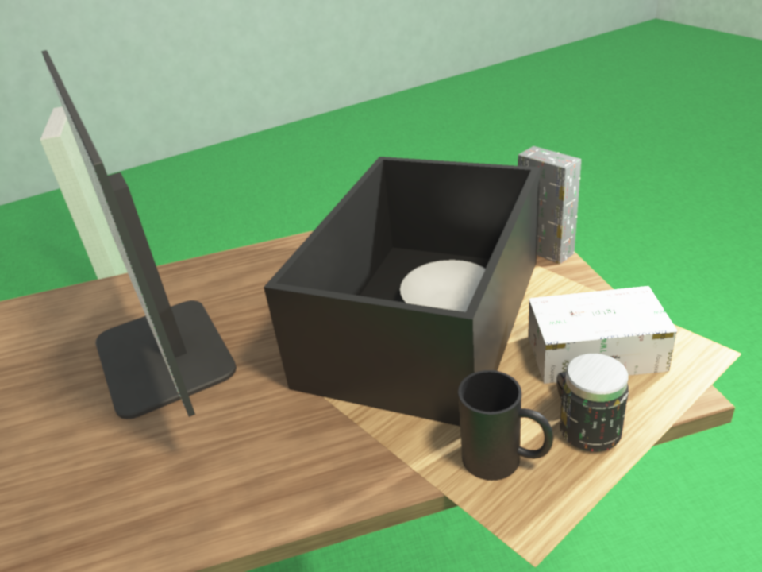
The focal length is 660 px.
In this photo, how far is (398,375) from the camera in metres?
0.80

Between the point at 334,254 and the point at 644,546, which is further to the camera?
the point at 644,546

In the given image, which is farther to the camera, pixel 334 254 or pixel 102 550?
pixel 334 254

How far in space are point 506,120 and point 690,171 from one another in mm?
1010

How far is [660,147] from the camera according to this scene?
301.5 cm

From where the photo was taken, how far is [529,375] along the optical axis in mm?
873

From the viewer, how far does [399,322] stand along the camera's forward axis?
75.2 centimetres

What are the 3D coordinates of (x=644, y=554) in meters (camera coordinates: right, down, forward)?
(0.561, 0.571, 1.413)

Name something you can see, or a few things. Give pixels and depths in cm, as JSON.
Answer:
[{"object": "box", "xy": [555, 201], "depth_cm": 102.3}, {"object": "bowl", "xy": [442, 284], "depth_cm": 104.6}]

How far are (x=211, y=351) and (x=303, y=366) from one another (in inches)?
7.23

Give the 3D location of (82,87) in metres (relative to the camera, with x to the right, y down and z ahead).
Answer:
(-1.427, -0.948, 3.175)

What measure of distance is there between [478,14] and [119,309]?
3529 mm

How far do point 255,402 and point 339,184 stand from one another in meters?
2.24

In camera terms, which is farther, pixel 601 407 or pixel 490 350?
pixel 490 350

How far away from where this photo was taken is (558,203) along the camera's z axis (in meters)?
1.02

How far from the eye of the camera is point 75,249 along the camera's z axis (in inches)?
109.70

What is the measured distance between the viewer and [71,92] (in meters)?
3.16

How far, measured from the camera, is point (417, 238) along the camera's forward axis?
113.6 centimetres
